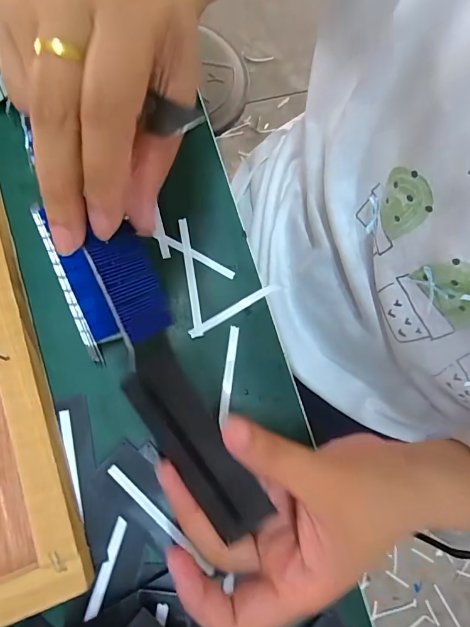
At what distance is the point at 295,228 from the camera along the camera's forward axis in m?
0.36

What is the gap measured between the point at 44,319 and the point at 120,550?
142 millimetres

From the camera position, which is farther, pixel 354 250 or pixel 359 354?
pixel 359 354

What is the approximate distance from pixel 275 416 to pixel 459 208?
6.13 inches

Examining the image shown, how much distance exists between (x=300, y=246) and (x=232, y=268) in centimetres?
11.0

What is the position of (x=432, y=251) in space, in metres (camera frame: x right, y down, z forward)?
(0.117, -0.037, 0.240)

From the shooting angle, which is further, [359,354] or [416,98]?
[359,354]

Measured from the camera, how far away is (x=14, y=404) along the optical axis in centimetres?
21.6

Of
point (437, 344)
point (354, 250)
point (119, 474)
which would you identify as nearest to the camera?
point (119, 474)

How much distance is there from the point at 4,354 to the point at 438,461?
0.776ft

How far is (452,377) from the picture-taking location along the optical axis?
27.0 cm

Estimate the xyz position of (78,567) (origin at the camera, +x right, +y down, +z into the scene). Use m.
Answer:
(-0.079, 0.127, 0.205)

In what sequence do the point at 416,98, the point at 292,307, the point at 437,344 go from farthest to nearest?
the point at 292,307, the point at 437,344, the point at 416,98

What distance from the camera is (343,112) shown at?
0.26 meters

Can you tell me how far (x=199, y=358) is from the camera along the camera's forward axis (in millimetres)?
252

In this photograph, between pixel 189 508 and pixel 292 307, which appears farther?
pixel 292 307

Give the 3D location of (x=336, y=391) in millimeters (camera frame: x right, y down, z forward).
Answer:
(90, 69, 360)

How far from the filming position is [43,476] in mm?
211

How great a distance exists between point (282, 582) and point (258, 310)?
147 millimetres

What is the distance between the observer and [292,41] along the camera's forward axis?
1237 mm

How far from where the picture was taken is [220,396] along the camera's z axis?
0.806ft

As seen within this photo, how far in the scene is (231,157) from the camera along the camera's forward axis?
1.17 m

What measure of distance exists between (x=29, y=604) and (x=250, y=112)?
1.27 m
